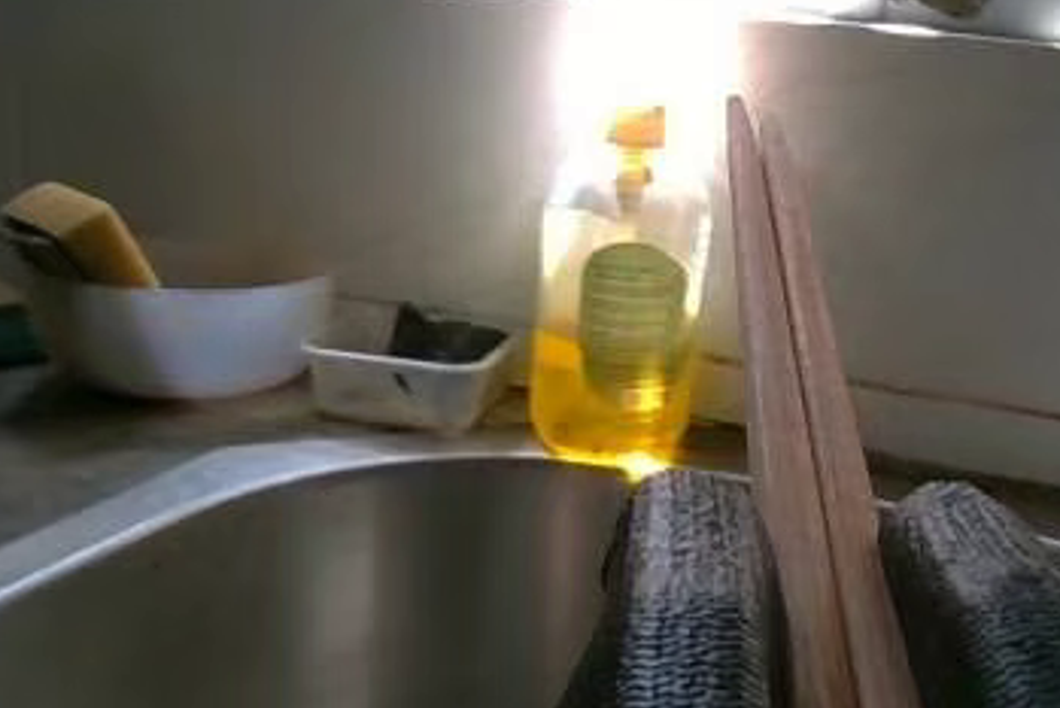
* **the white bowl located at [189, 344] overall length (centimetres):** 10.7
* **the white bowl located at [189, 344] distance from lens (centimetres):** 51.3
